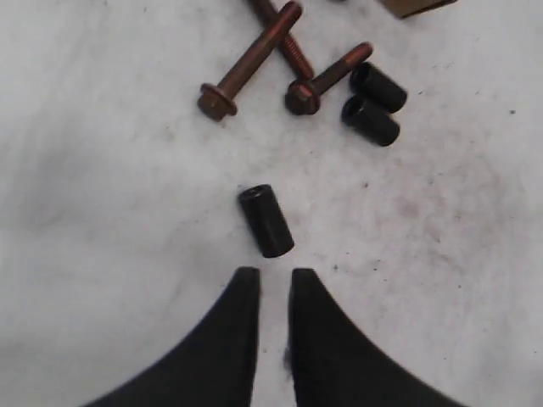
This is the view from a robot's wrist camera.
Estimate how far from the lens the spot at pixel <291, 71> is.
1) 2.8 cm 2) 5.6 cm 3) 23.1 cm 4) 11.4 cm
3
Estimate how far from the lens the spot at pixel <170, 45> is.
1) 5.8 cm 2) 10.6 cm 3) 35.7 cm 4) 19.4 cm
4
Estimate how far from the lens the spot at pixel <240, 105> is.
1) 31.4 cm 2) 21.2 cm
2
Estimate how far from the lens the spot at pixel <203, 337> is.
1) 8.0 cm 2) 11.4 cm 3) 5.6 cm
1
Estimate how far from the lens the spot at pixel <254, 342> is.
1) 4.9 cm 2) 10.3 cm
2
